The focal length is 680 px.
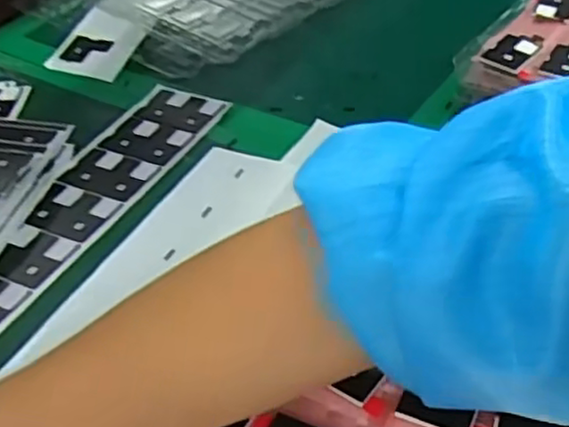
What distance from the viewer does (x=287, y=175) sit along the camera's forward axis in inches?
21.46

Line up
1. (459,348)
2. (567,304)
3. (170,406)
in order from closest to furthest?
1. (567,304)
2. (459,348)
3. (170,406)

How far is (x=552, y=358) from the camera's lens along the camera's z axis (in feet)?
0.71

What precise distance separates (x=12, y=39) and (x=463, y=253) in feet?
2.06

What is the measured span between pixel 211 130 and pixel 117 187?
0.09 metres

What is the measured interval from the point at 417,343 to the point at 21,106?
0.52 metres

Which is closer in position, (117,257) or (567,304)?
(567,304)

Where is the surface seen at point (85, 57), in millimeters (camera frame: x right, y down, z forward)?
(-184, -146, 690)

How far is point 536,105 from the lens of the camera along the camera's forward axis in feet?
0.70

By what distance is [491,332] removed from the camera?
21.7cm

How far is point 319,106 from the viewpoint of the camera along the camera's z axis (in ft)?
2.03

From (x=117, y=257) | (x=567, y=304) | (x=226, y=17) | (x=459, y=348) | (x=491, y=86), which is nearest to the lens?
(x=567, y=304)

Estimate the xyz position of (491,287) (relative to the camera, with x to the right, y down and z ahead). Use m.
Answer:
(0.066, 0.023, 0.210)

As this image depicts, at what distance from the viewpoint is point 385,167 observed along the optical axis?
0.23 m

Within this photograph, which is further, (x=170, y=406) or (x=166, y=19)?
(x=166, y=19)

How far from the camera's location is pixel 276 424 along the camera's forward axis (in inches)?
11.99

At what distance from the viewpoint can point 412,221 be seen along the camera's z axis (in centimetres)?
22.4

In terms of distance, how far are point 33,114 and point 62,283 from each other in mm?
219

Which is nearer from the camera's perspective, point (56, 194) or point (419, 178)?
point (419, 178)

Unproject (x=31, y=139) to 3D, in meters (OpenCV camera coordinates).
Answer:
(-0.195, -0.057, 0.575)

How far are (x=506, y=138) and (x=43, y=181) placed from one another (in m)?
0.42

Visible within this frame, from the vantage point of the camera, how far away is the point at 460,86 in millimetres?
576
